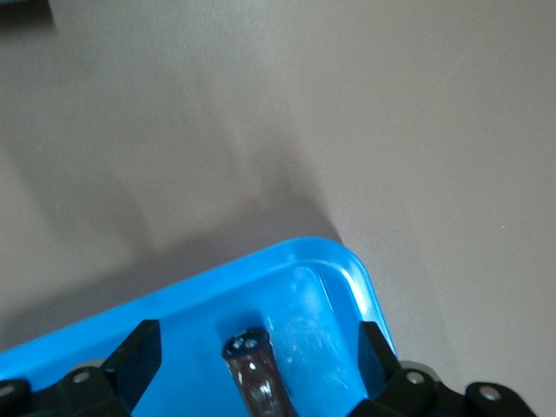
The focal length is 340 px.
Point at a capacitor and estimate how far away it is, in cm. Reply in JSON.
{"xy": [254, 369], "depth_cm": 18.8}
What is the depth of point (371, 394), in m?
0.121
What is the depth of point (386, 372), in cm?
11.4
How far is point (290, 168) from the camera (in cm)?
20.0
